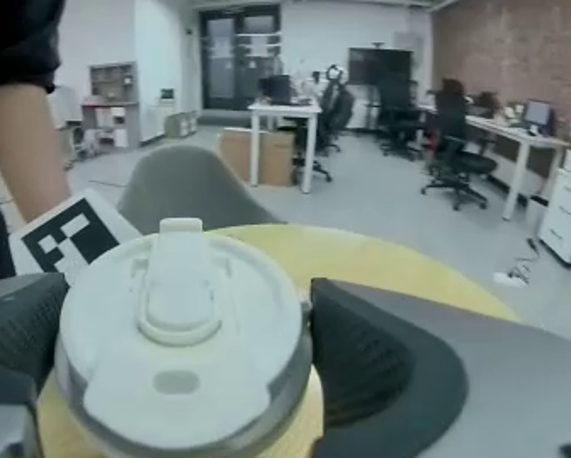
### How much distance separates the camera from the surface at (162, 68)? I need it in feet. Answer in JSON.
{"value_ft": 11}

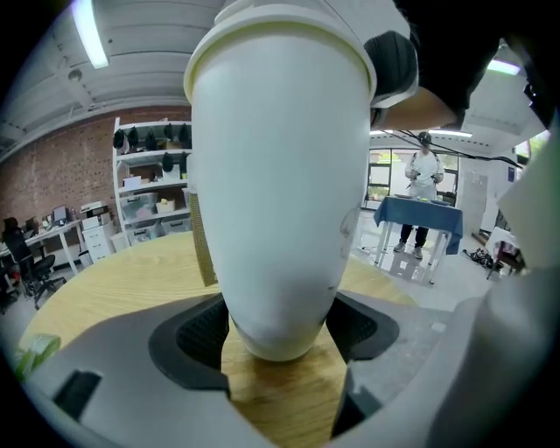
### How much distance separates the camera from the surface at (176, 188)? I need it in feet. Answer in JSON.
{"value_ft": 6}

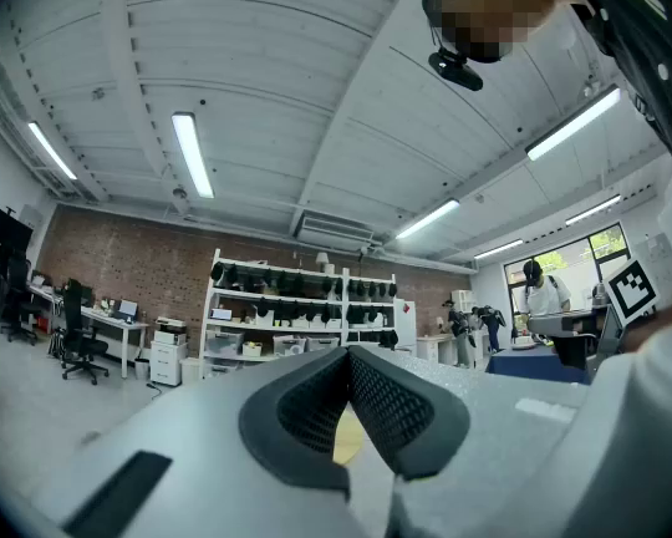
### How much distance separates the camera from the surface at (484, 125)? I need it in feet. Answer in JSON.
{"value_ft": 4}

